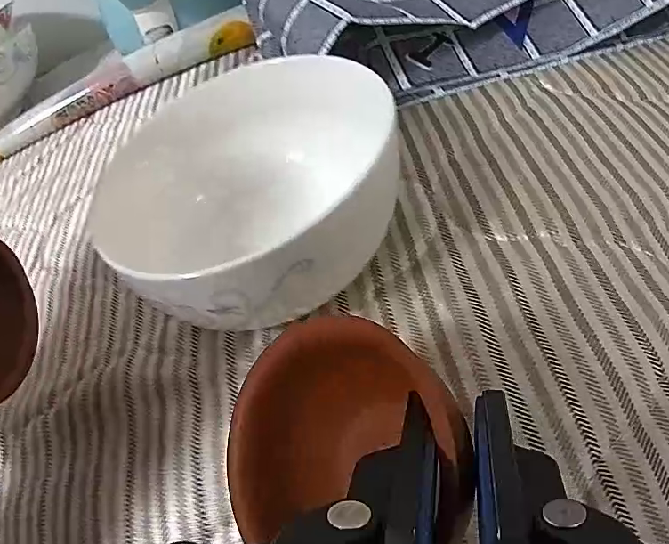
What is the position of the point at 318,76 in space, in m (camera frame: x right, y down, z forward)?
(-0.009, -0.081, 0.221)

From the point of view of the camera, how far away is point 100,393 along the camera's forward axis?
0.21m

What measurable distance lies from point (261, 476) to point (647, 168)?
0.20m

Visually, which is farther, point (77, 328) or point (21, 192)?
point (21, 192)

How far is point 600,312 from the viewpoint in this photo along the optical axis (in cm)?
17.4

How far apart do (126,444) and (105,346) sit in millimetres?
54

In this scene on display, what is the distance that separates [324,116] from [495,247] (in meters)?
0.09

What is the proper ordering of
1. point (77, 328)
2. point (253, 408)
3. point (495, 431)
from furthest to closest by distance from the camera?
point (77, 328) → point (253, 408) → point (495, 431)

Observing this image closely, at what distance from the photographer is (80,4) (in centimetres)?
50.9

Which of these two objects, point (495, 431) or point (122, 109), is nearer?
point (495, 431)

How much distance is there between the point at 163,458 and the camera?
19.0 centimetres

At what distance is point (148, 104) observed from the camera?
1.239 ft

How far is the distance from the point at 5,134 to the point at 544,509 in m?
0.48

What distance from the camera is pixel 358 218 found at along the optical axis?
168mm

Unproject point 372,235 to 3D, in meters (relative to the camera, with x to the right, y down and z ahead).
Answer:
(0.013, -0.012, 0.183)

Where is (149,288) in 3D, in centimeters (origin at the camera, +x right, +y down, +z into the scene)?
(-5.9, 0.5, 16.8)

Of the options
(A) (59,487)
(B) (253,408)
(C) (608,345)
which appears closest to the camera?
(B) (253,408)

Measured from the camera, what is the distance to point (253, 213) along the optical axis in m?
0.23

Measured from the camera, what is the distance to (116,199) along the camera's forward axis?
207 millimetres

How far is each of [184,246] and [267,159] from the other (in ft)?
0.17

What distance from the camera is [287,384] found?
0.393 ft

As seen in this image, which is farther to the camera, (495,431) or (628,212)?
(628,212)

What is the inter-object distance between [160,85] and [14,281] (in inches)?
9.90
